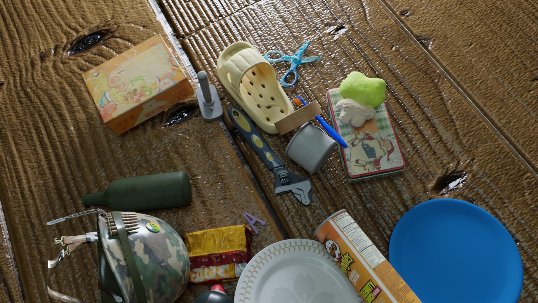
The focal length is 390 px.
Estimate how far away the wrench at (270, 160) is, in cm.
79.9
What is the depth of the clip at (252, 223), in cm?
75.0
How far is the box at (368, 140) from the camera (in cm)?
78.7
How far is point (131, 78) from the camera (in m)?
0.81
